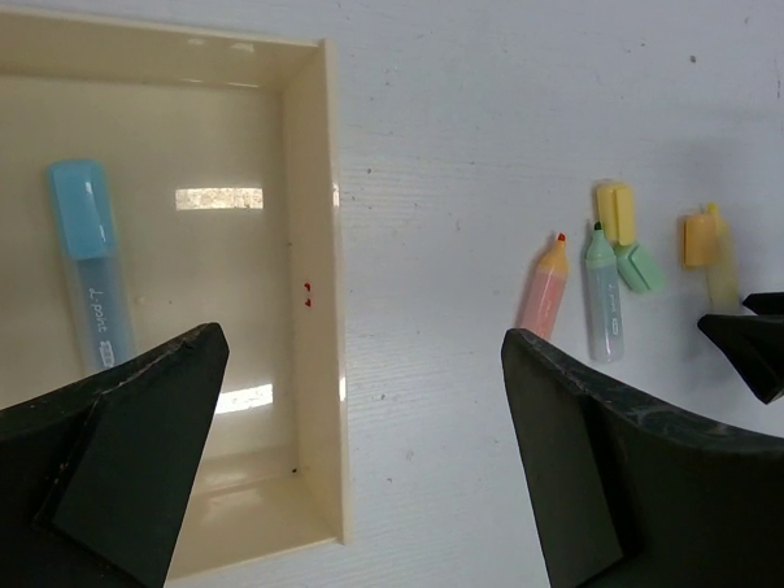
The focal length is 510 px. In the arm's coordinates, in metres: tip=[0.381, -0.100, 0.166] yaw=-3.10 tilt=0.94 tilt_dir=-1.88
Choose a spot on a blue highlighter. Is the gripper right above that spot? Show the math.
Blue highlighter: at (82, 208)
Where the gripper would land: (262, 306)
Offset right in the picture: about -0.084 m
Offset up in the picture: about 0.048 m
Picture right, in the arm's axes = (cos(yaw), sin(yaw)) = (cos(-3.10), sin(-3.10)) = (-0.999, -0.042)
Picture up, in the arm's axes = (-sin(yaw), cos(yaw)) = (0.042, -0.999)
Move = offset right * picture right + offset up * picture up = -0.084 * (-0.999, -0.042) + 0.048 * (0.042, -0.999) = (0.086, -0.044) m
New position = tip + move = (0.381, -0.100) + (0.086, -0.044) = (0.467, -0.144) m
Length of the move = sqrt(0.086^2 + (-0.044)^2) = 0.097 m
Lined up (within 0.02 m)? 0.097 >= 0.02, so no
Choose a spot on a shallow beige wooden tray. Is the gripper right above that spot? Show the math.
Shallow beige wooden tray: at (209, 127)
Where the gripper would land: (262, 306)
Offset right in the picture: about -0.027 m
Offset up in the picture: about 0.094 m
Picture right, in the arm's axes = (cos(yaw), sin(yaw)) = (cos(-3.10), sin(-3.10)) = (-0.999, -0.042)
Picture up, in the arm's axes = (-sin(yaw), cos(yaw)) = (0.042, -0.999)
Move = offset right * picture right + offset up * picture up = -0.027 * (-0.999, -0.042) + 0.094 * (0.042, -0.999) = (0.031, -0.093) m
New position = tip + move = (0.381, -0.100) + (0.031, -0.093) = (0.412, -0.193) m
Length of the move = sqrt(0.031^2 + (-0.093)^2) = 0.098 m
Lined up (within 0.02 m)? 0.098 >= 0.02, so no
